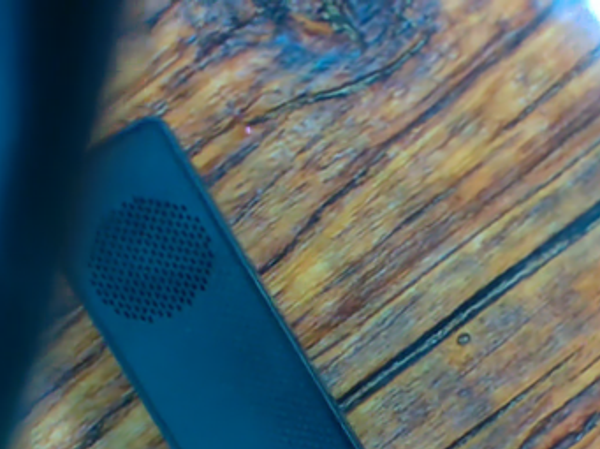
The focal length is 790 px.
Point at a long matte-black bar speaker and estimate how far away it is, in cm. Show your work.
Position in the image: (240, 405)
Edges: (143, 399), (280, 316)
Span in pixels = √((280 - 143)² + (399 - 316)²) = 160 px
Real span ≈ 5.8 cm
Distance = focal length · real span / span in pixels = 790 · 5.8 / 160 = 28.6 cm
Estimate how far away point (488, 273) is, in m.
0.35
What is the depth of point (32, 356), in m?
0.34
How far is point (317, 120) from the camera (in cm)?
34.6
